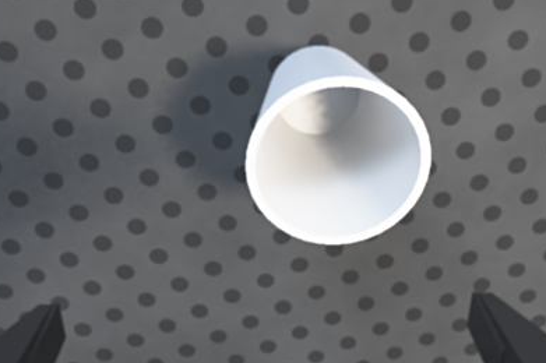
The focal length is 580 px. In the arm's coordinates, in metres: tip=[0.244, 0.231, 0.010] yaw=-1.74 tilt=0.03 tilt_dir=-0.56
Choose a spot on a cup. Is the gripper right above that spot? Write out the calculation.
Cup: pixel (335, 150)
Going straight down, the gripper lands at: (263, 118)
Offset right in the image ≈ 0.035 m
Offset up in the image ≈ -0.042 m
Image right, in the arm's axes = (cos(yaw), sin(yaw)) = (cos(-1.74), sin(-1.74)) = (-0.168, -0.986)
Image up, in the arm's axes = (-sin(yaw), cos(yaw)) = (0.986, -0.168)
Move = offset right × image right + offset up × image up = 0.035 × (-0.168, -0.986) + (-0.042) × (0.986, -0.168) = (-0.047, -0.027) m
Target = tip + move = (0.244, 0.231) + (-0.047, -0.027) = (0.197, 0.204) m
Distance to move = √((-0.047)² + (-0.027)²) = 0.054 m
Lined up (within 0.02 m)? 0.054 ≥ 0.02, so no
